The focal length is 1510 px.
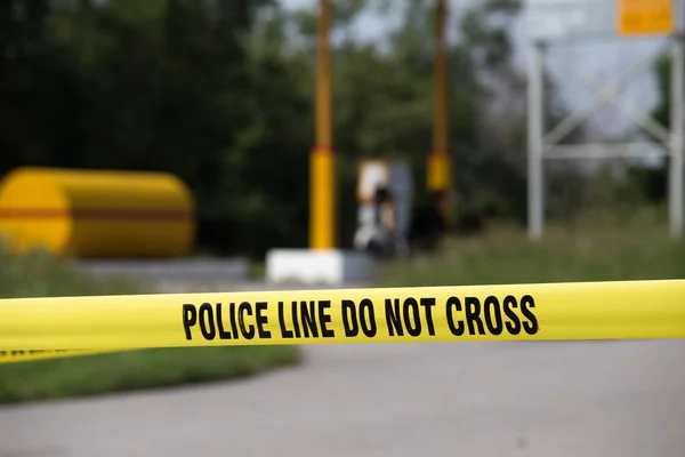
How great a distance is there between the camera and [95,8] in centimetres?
4066

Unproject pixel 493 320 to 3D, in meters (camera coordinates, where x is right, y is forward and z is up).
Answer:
(0.52, 5.23, -0.32)

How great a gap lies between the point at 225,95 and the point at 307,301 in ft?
122

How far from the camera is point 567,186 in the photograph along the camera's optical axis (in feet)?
177

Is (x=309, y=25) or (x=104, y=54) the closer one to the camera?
(x=104, y=54)

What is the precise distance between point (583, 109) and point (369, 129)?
2339 centimetres

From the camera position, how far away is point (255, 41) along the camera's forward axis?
57219 millimetres

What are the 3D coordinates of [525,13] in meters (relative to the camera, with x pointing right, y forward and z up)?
(3.51, 29.02, 4.12)

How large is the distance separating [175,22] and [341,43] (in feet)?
62.8

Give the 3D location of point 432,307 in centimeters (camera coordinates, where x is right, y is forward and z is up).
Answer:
(31, 526, -28)

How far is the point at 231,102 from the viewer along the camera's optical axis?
42.1m

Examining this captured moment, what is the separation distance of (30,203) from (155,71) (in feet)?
46.3

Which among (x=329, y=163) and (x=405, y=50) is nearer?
(x=329, y=163)

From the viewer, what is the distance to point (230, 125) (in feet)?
139

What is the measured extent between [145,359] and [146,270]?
15.9 m

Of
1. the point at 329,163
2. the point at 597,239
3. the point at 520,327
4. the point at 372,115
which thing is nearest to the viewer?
the point at 520,327

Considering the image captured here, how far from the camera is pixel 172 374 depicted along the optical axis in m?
11.5

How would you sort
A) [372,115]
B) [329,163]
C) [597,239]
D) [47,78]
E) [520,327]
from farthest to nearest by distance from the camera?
[372,115] > [47,78] > [329,163] > [597,239] > [520,327]

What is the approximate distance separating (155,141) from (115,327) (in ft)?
116

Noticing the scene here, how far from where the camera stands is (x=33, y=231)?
27.0 metres

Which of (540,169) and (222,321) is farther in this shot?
(540,169)

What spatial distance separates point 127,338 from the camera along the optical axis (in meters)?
5.56

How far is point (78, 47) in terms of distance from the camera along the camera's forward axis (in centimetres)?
3906
